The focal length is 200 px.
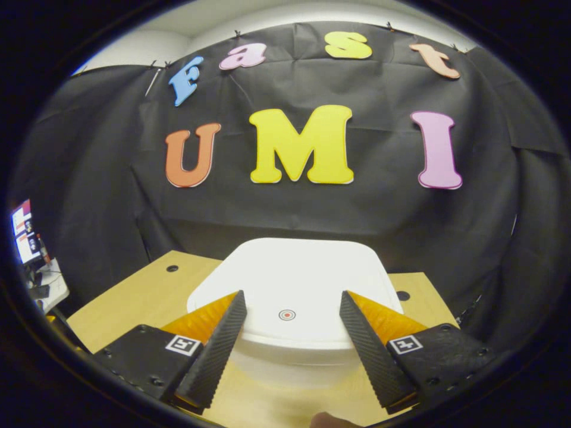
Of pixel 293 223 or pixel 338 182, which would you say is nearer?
pixel 338 182

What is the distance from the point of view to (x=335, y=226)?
60.9cm

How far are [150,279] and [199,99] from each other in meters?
0.89

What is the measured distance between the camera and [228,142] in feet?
2.12

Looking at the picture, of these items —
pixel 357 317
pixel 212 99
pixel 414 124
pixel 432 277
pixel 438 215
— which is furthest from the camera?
pixel 212 99

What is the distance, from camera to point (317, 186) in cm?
59.7

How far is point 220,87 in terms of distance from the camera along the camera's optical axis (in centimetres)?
59.8

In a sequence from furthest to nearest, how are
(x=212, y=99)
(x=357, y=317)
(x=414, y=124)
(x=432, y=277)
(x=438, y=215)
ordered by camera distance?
(x=212, y=99), (x=432, y=277), (x=438, y=215), (x=414, y=124), (x=357, y=317)

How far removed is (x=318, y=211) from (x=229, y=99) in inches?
24.14

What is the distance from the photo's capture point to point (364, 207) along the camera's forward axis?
573 millimetres

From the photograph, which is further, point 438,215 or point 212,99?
point 212,99

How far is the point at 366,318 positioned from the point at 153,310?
63.2cm

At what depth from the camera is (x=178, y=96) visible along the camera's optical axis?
2.118ft

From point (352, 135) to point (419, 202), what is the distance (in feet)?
1.08

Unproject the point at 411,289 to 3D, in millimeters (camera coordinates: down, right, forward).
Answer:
(296, 435, 500)

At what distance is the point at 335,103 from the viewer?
0.52m

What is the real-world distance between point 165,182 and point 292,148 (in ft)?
2.00

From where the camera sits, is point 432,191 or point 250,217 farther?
point 250,217

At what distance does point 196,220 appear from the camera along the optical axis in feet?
2.45

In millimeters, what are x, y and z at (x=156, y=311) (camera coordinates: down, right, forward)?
(340, -413, 410)

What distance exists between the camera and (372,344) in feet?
0.23

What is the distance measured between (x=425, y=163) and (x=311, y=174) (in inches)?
15.11

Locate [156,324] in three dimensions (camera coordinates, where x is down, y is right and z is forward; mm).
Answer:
(355, -382, 359)
